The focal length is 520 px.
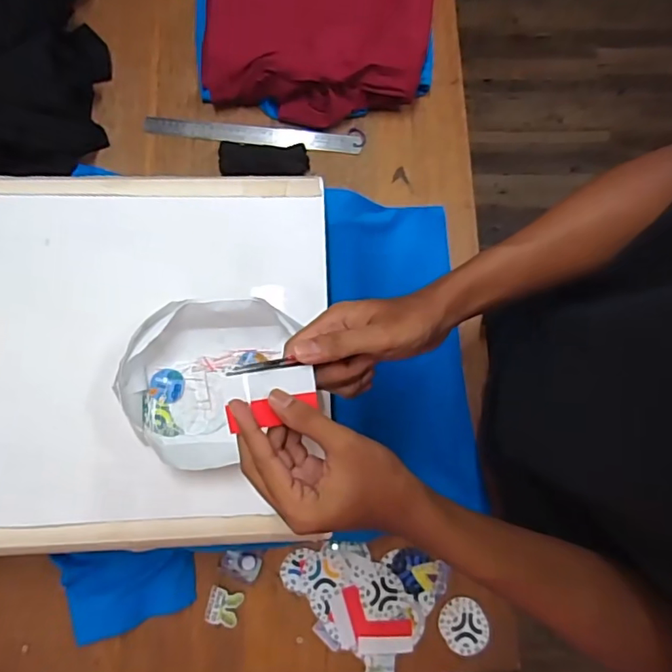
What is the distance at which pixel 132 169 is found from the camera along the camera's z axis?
0.77 meters

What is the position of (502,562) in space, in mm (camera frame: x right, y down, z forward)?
(118, 161, 370)

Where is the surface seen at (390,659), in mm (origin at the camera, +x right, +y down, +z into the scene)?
(68, 405, 651)

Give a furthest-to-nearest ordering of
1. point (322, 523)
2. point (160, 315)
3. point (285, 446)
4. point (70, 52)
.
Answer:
point (70, 52)
point (160, 315)
point (285, 446)
point (322, 523)

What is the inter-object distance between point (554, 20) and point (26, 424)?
1998 mm

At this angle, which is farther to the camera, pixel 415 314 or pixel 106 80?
pixel 106 80

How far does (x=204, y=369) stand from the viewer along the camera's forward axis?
21.61 inches

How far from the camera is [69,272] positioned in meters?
0.56

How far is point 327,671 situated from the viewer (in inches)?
25.51

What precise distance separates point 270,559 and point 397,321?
0.43m

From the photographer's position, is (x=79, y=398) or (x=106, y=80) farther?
(x=106, y=80)

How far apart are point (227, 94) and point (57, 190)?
12.25 inches

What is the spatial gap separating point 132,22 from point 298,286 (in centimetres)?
55.6

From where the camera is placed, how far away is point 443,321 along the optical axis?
0.41 metres

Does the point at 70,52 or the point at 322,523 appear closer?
the point at 322,523

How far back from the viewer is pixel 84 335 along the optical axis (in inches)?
21.66

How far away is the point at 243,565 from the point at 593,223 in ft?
1.82

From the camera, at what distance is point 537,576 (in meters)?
0.37

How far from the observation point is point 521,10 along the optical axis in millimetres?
1757

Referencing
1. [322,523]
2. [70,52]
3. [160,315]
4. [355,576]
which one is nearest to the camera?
[322,523]

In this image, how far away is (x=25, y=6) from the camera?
702 mm

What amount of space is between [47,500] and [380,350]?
14.98 inches

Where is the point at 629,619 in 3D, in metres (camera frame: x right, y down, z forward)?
(0.196, 0.189, 0.347)
